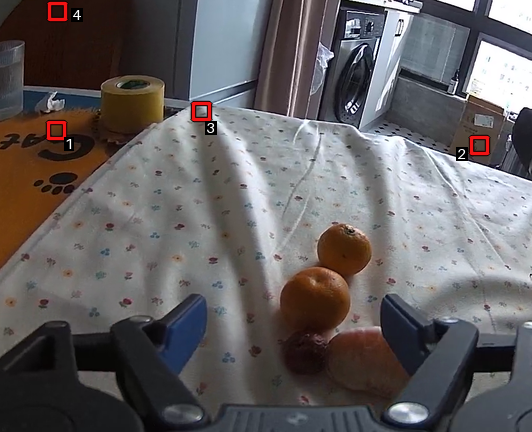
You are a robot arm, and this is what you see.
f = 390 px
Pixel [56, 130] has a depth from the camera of 42.0 centimetres.
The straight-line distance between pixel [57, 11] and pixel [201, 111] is 75.6 centimetres.
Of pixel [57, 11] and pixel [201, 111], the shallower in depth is pixel [201, 111].
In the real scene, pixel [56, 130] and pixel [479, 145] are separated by 243.5 centimetres, point to point.
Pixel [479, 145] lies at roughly 219.0 centimetres from the camera.
